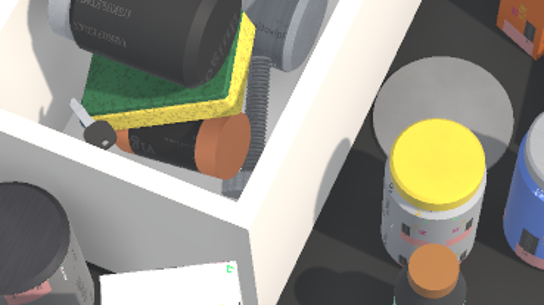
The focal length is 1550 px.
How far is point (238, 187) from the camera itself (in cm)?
101.9

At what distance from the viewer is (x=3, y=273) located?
922 mm

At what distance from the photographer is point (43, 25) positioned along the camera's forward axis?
984 mm

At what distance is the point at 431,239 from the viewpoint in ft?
3.182

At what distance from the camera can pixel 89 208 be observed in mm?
947

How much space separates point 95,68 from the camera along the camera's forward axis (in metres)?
1.009

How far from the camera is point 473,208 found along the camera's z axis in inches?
37.45
